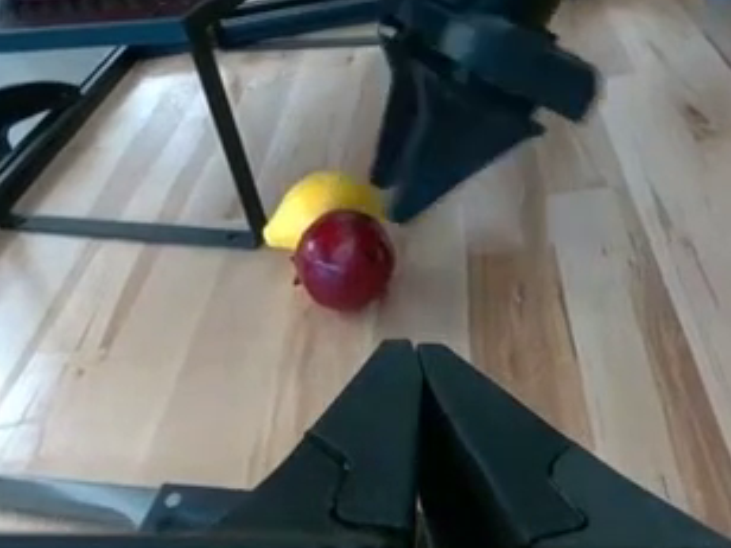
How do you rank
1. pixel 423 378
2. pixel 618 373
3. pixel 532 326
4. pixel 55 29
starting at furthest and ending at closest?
pixel 55 29, pixel 532 326, pixel 618 373, pixel 423 378

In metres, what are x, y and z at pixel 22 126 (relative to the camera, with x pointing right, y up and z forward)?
(-0.284, 0.122, 0.624)

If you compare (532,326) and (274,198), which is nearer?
(532,326)

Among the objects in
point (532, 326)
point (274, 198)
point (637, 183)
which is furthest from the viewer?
point (274, 198)

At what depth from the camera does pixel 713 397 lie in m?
0.291

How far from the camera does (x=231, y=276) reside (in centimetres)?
42.4

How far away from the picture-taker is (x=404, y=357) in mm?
100

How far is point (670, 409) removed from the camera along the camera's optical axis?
0.290m

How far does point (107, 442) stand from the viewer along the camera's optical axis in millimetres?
331

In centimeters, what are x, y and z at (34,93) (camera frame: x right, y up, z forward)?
(-27.8, 15.1, 63.3)

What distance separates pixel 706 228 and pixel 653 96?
0.529 ft

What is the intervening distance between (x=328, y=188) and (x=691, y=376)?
19.9 cm

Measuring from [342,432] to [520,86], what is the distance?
9.06 inches

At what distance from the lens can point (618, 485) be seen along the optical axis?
67 millimetres

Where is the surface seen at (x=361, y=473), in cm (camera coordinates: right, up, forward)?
(0.0, -1.7, 6.8)

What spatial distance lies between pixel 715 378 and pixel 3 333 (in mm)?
355

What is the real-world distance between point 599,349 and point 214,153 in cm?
34.0

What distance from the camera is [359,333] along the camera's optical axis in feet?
1.187

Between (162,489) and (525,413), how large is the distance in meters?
0.238

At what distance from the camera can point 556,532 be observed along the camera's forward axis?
0.193 feet

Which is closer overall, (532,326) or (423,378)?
(423,378)

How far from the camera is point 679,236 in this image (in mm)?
376

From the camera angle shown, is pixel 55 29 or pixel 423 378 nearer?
pixel 423 378
